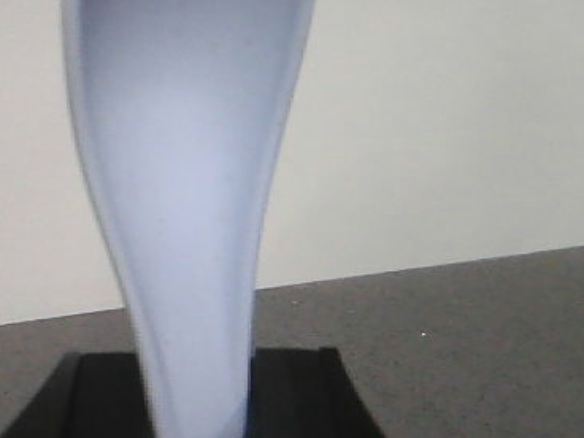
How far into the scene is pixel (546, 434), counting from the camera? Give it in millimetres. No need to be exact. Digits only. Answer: 545
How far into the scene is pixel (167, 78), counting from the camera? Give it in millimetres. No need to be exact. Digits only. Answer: 104
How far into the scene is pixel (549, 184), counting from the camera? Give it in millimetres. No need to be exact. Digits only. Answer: 785
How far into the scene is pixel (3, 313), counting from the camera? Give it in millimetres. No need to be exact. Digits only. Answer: 714
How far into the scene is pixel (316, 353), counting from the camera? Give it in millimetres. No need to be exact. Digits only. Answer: 122
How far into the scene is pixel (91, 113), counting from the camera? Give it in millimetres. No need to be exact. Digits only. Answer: 98
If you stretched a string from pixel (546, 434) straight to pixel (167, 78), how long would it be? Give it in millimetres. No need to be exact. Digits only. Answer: 503
